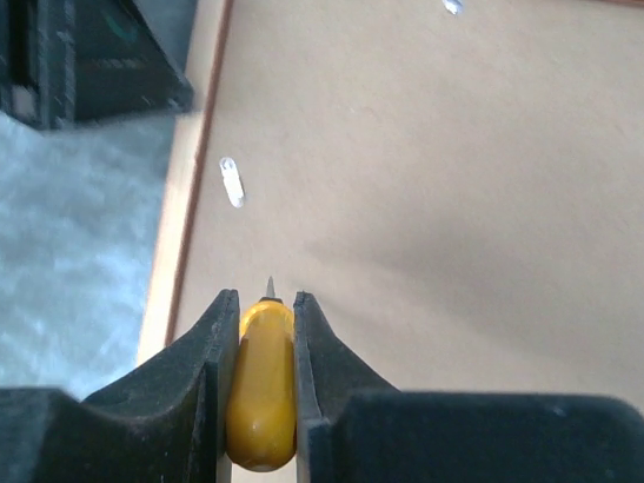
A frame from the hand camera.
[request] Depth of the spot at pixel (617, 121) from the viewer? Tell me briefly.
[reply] Its depth is about 262 mm.
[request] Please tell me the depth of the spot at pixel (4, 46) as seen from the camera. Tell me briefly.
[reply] Somewhere near 155 mm.
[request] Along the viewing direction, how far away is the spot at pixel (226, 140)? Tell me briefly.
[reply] About 265 mm from the camera.
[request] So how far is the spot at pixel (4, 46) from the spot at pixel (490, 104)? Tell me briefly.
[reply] Around 215 mm, point to point.
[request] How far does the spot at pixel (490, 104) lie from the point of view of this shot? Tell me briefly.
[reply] Estimated at 262 mm.
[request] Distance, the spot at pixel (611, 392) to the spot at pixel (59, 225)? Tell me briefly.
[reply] About 313 mm, straight-line.
